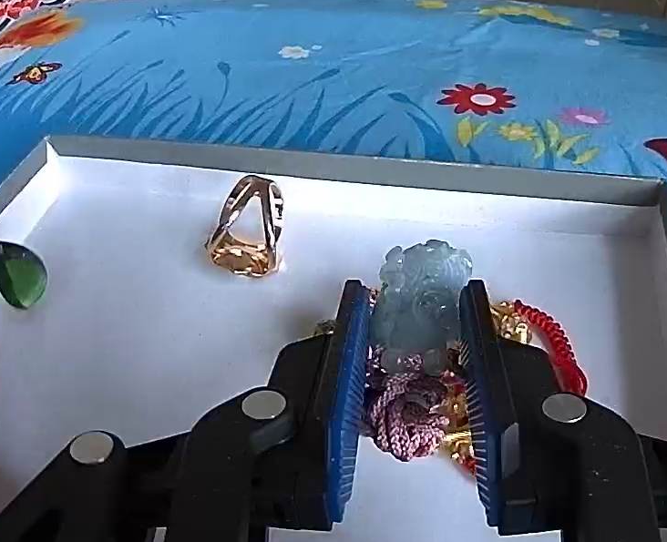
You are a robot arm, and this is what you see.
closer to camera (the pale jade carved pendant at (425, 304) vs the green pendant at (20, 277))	The pale jade carved pendant.
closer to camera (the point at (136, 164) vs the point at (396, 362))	The point at (396, 362).
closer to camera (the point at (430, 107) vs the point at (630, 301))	The point at (630, 301).
